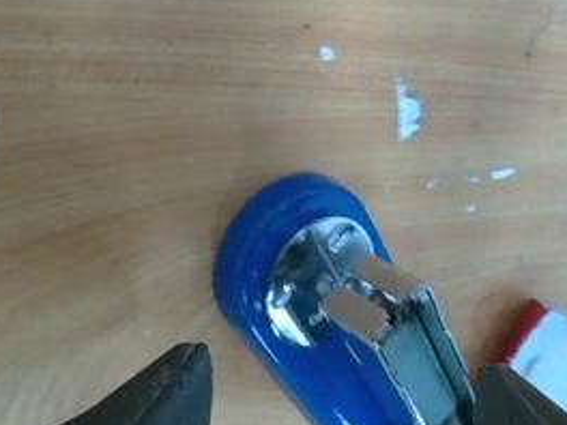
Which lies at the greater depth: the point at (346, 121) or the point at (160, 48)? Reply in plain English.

It's the point at (346, 121).

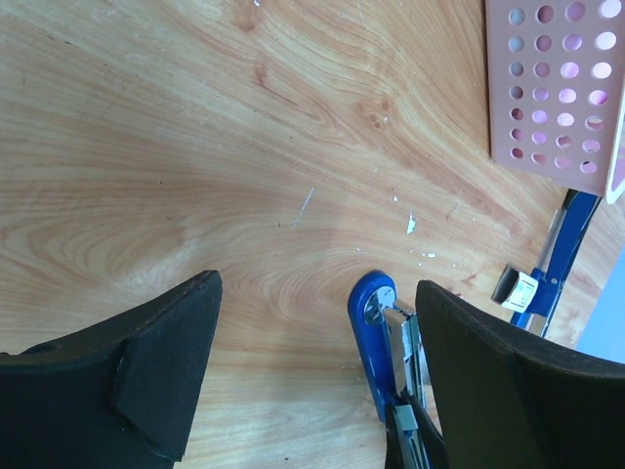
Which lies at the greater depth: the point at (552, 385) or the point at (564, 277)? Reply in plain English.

It's the point at (564, 277).

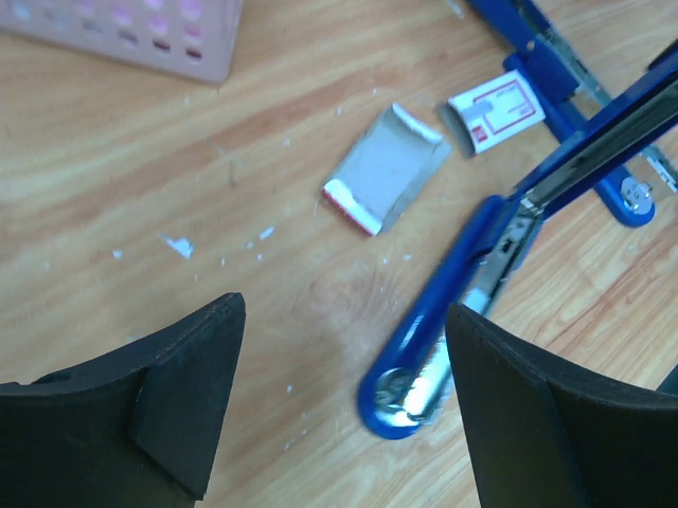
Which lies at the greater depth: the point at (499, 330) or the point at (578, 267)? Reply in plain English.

It's the point at (578, 267).

